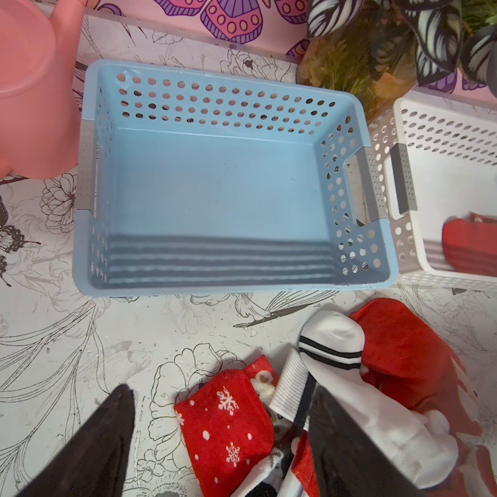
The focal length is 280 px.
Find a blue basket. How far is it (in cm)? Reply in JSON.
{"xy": [217, 189], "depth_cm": 34.4}
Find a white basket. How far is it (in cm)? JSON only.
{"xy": [462, 129], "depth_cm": 38.0}
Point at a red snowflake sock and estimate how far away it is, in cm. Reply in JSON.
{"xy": [226, 425], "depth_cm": 25.6}
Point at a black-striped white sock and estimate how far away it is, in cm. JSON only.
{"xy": [334, 344], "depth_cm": 30.8}
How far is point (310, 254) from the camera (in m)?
0.349
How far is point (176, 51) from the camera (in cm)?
39.3
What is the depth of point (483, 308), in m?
0.395
